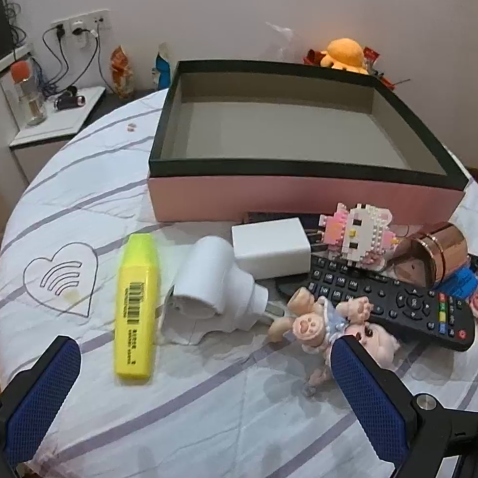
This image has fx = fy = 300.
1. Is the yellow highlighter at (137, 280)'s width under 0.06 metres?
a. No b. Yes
b
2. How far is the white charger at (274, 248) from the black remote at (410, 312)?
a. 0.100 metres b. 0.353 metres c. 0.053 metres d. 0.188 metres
a
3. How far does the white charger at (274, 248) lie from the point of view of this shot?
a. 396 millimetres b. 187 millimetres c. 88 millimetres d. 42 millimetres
b
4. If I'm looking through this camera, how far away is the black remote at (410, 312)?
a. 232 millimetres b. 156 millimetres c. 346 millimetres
b
